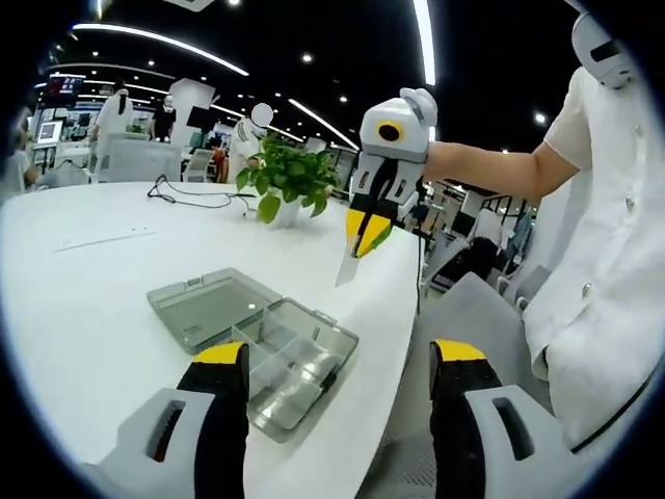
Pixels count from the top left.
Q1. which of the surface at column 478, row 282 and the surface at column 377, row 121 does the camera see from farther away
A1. surface at column 478, row 282

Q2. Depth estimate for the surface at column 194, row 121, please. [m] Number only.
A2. 2.616

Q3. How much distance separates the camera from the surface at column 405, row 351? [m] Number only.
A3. 0.328

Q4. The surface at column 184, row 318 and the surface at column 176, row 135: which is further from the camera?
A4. surface at column 176, row 135

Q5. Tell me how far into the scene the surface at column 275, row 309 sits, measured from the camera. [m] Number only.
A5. 0.279

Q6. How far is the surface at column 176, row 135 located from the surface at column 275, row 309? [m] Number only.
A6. 5.446

